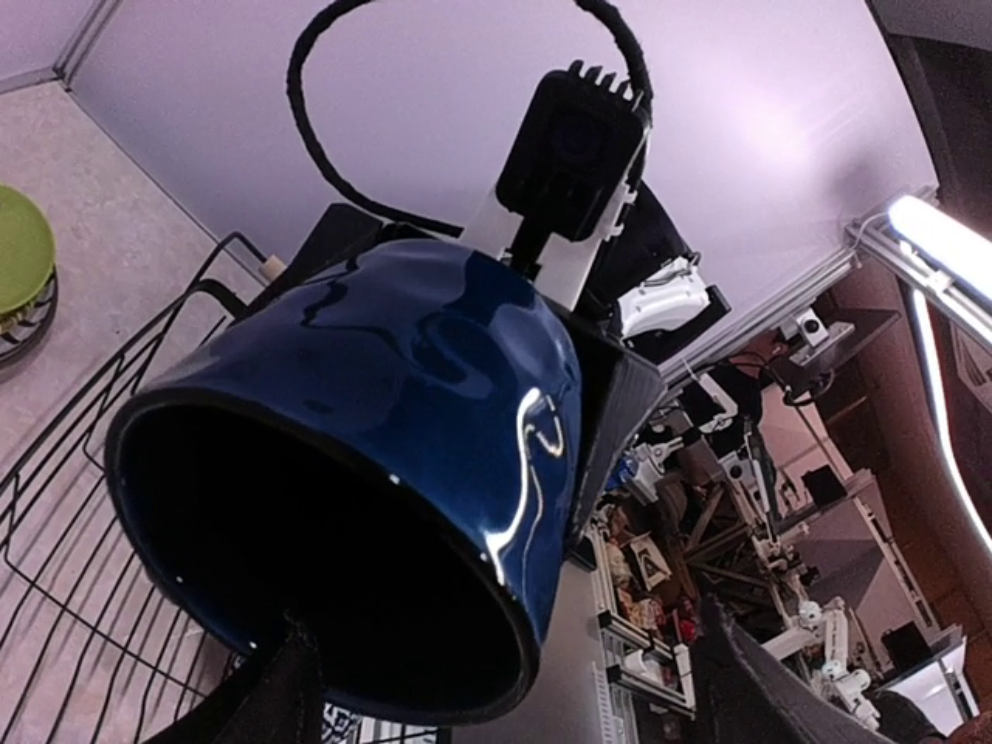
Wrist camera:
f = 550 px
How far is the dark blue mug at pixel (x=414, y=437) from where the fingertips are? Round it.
5 cm

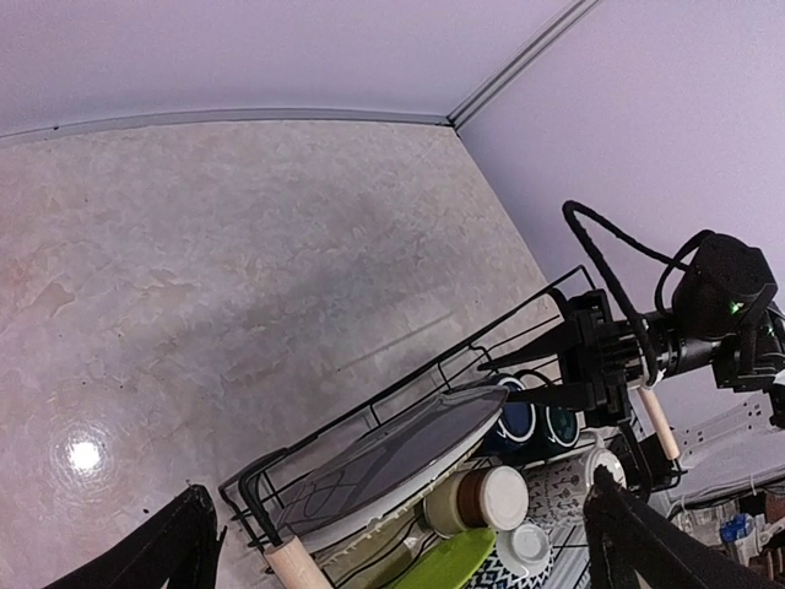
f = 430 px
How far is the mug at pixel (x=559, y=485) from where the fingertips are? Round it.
41 cm

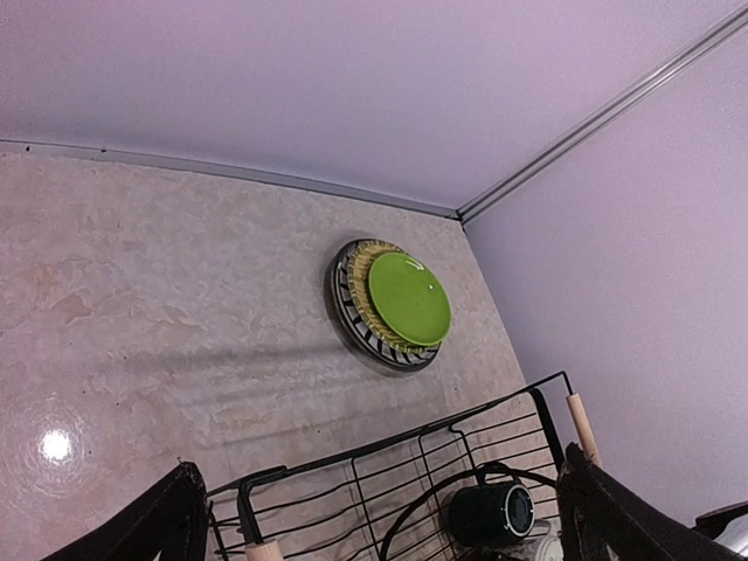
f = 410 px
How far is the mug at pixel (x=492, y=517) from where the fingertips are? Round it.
43 cm

